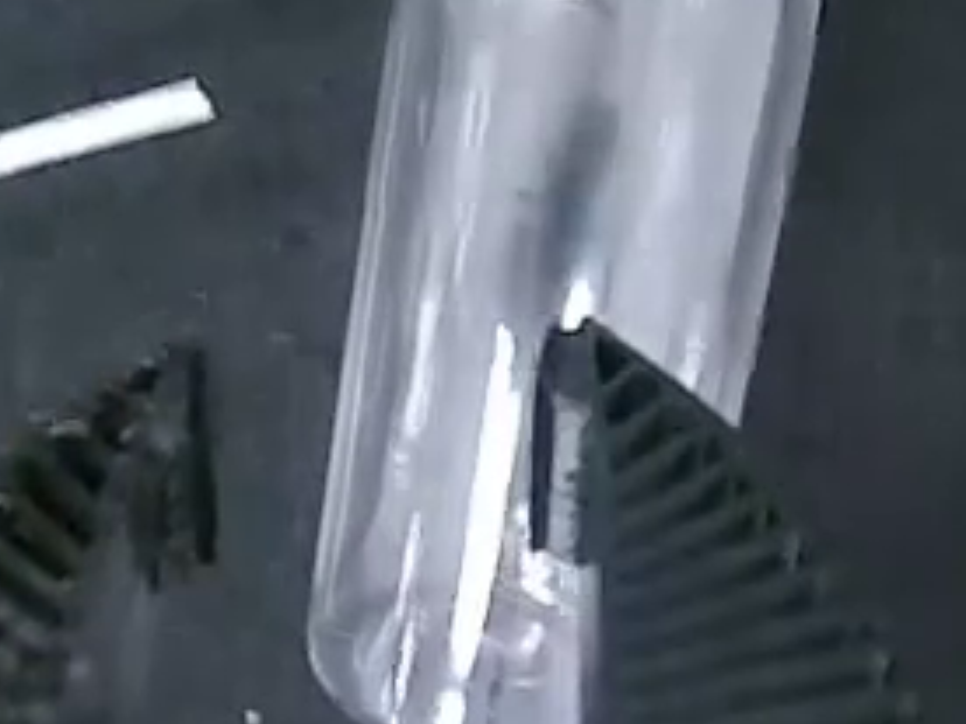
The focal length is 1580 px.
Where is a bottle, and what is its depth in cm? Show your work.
Position in the image: (603, 29)
Edges: (370, 183), (771, 247)
Size in pixels = sqrt((771 - 370)^2 + (247 - 183)^2) = 406 px
Physical size: about 4.2 cm
Depth = focal length * physical size / size in pixels = 1580 * 4.2 / 406 = 16.3 cm
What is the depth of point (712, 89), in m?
0.150
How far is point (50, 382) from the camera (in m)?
0.193
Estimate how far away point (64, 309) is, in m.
0.191
